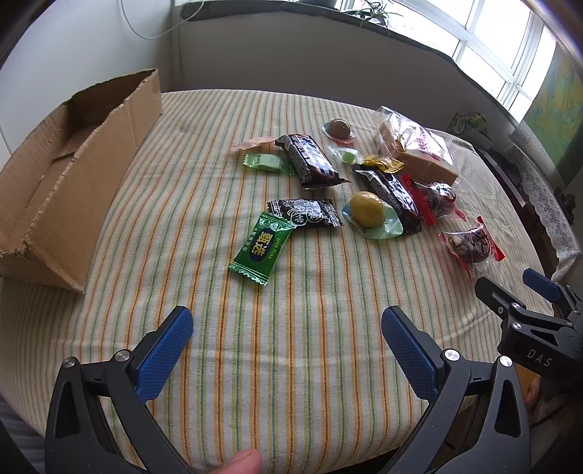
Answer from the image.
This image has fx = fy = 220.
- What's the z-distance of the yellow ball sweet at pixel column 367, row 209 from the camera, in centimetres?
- About 15.5 centimetres.
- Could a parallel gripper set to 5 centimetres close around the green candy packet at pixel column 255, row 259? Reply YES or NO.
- YES.
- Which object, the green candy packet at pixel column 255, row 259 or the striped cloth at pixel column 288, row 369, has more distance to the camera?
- The green candy packet.
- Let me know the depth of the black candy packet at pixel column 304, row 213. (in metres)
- About 0.150 metres.
